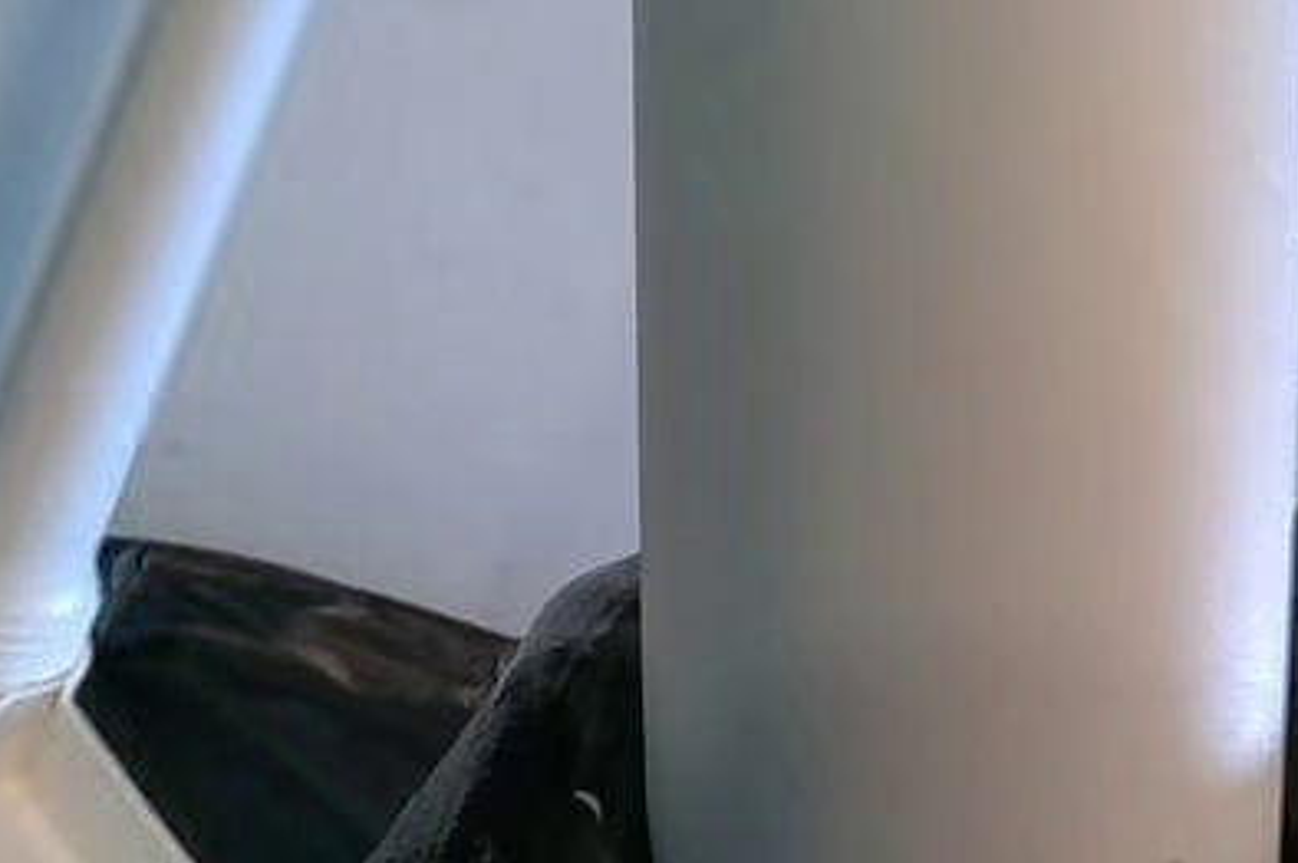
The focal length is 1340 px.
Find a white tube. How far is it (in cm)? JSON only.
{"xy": [973, 8], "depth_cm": 5.7}
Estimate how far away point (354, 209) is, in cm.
52.0
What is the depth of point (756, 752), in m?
0.06
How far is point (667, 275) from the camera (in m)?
0.06
